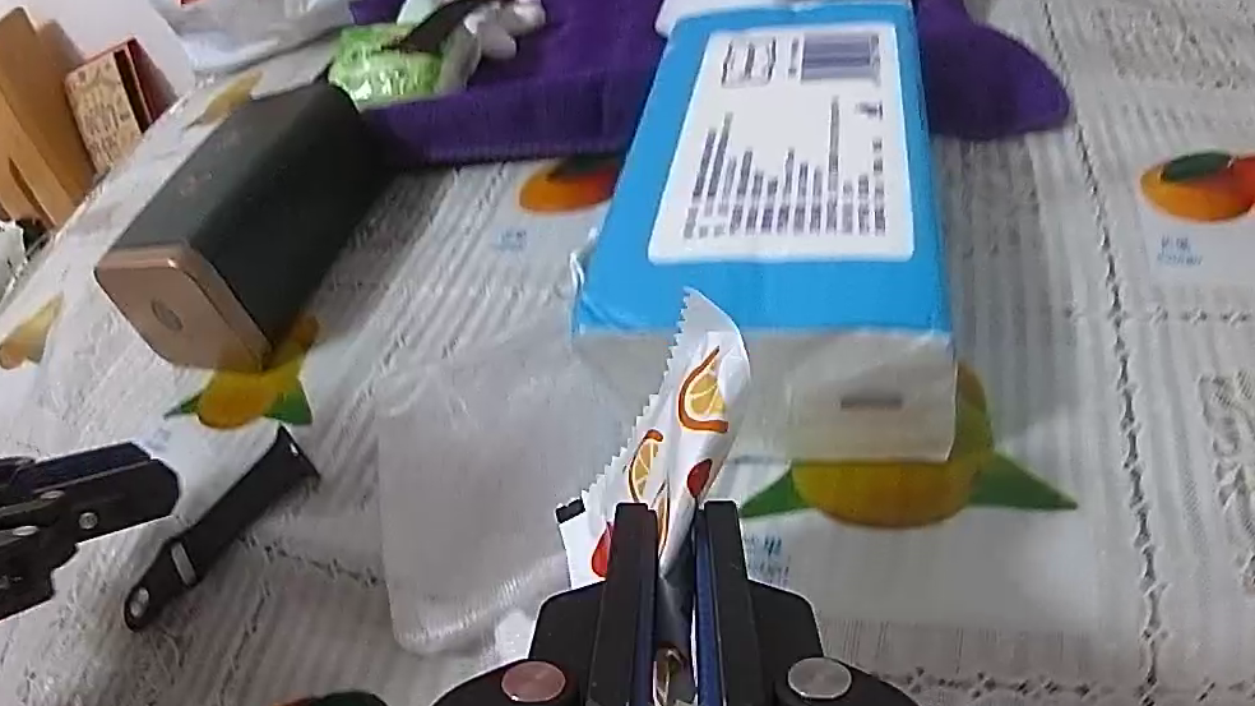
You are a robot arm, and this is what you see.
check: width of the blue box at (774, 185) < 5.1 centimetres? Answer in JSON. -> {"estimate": false}
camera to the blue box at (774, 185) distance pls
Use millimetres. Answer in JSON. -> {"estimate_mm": 199}
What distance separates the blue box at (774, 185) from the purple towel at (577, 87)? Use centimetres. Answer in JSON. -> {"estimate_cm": 14.4}
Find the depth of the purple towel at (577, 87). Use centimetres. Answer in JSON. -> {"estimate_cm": 31.1}
